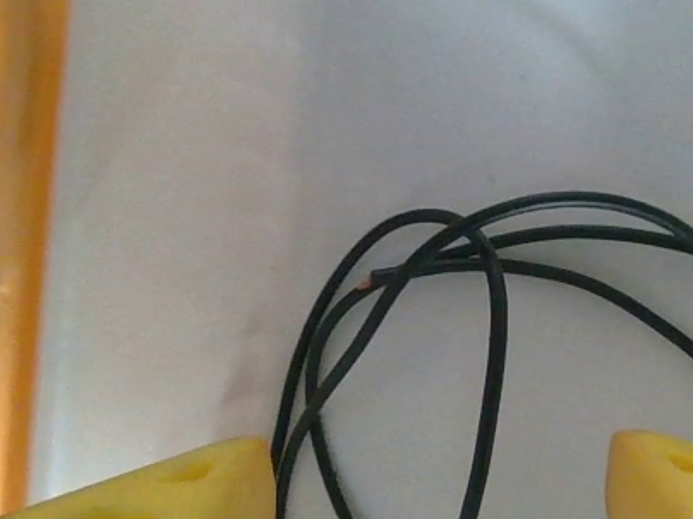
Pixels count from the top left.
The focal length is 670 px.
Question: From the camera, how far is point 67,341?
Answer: Its depth is about 12.2cm.

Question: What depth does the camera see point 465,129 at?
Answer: Maybe 15.9cm.

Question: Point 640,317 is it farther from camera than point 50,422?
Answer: yep

